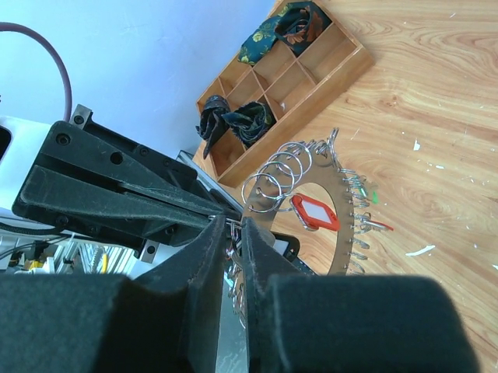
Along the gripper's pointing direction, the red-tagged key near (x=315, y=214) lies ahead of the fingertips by 0.023 metres.
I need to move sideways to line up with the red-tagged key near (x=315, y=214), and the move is 0.048 metres right.
